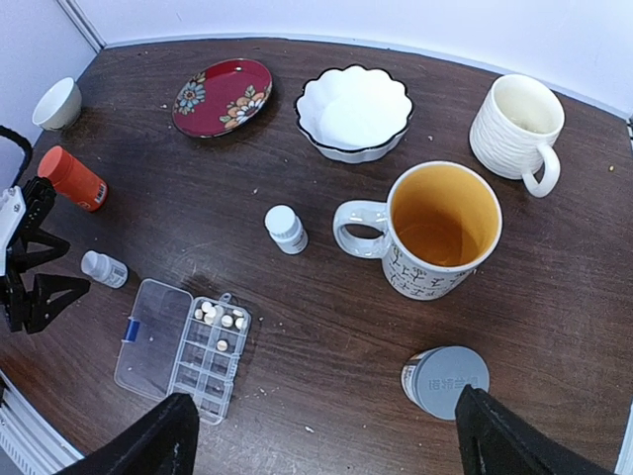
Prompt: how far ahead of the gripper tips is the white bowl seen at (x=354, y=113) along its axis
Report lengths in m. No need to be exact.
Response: 0.37 metres

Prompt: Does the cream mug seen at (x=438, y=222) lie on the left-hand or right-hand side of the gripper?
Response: right

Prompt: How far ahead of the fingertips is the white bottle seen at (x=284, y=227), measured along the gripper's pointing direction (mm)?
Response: 225 millimetres

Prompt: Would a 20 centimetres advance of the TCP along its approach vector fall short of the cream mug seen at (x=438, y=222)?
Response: yes

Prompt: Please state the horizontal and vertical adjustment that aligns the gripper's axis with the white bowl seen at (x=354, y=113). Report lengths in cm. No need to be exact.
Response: right by 4 centimetres, up by 6 centimetres

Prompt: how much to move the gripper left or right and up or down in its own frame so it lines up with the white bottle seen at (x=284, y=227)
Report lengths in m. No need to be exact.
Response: left by 0.04 metres, down by 0.03 metres

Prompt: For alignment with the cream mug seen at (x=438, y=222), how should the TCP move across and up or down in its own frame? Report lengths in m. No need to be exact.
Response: right by 0.11 metres, down by 0.03 metres

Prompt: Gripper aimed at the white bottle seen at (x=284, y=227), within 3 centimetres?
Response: no

